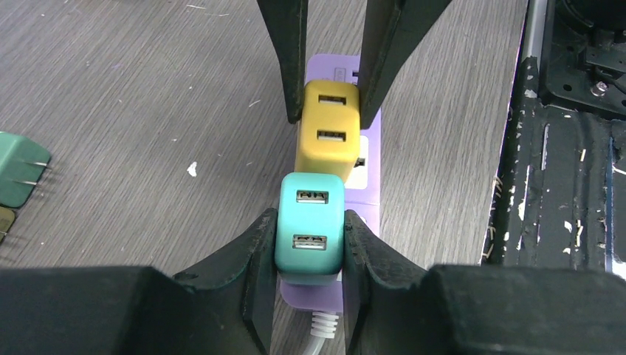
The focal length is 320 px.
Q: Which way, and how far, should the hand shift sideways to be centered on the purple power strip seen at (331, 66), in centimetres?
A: 1.5 right
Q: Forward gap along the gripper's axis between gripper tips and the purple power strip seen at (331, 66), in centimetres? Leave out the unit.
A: 10.5
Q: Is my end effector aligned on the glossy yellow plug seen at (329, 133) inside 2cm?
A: nope
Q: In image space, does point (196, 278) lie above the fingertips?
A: nope
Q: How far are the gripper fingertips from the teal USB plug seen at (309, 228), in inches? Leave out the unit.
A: 1.2
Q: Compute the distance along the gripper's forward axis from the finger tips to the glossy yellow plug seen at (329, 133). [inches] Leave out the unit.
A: 0.8
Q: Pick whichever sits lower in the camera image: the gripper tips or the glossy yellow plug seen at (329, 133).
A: the gripper tips
